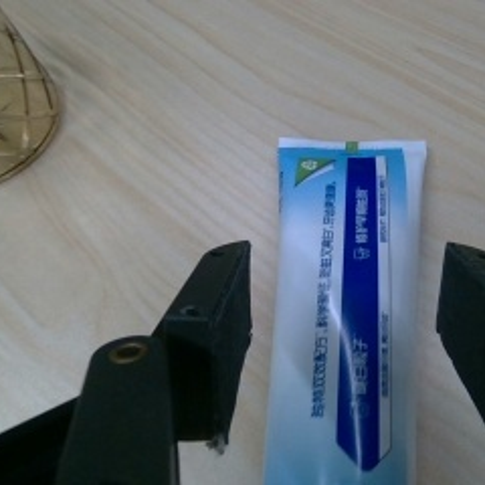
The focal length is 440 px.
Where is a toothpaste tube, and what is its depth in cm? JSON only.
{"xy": [340, 409], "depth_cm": 12.1}
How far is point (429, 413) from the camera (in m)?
0.140
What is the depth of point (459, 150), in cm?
18.0
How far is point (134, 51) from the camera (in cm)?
21.3
